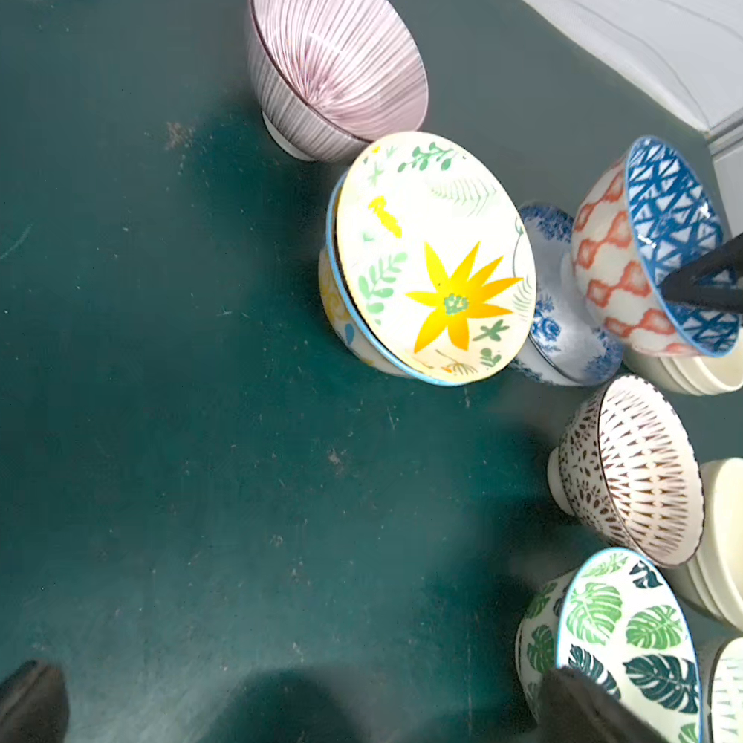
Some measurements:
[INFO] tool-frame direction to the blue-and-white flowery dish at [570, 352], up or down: down
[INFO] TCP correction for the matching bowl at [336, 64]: right by 20 millimeters / up by 129 millimeters
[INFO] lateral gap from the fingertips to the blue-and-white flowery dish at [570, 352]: right by 177 millimeters
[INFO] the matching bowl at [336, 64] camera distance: 307 millimeters
